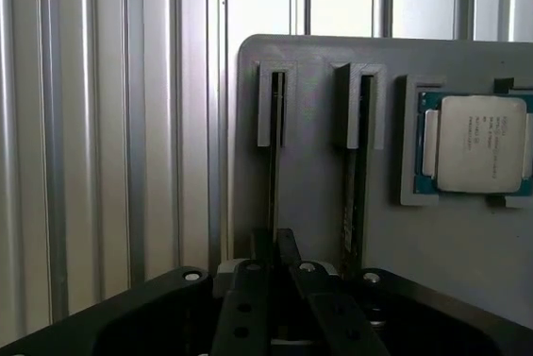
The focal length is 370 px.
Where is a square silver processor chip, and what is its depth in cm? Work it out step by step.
Position in the image: (480, 128)
Opposite edges: (479, 192), (483, 95)
Size in pixels = sqrt((483 - 479)^2 + (192 - 95)^2) = 97 px
True size: about 4.2 cm
Distance from the camera = focal length * true size / size in pixels = 370 * 4.2 / 97 = 16.0 cm
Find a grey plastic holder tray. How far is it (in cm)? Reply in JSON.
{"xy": [467, 246], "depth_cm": 17.5}
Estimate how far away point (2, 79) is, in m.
0.178
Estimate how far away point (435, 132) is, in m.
0.160
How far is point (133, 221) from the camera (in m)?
0.182
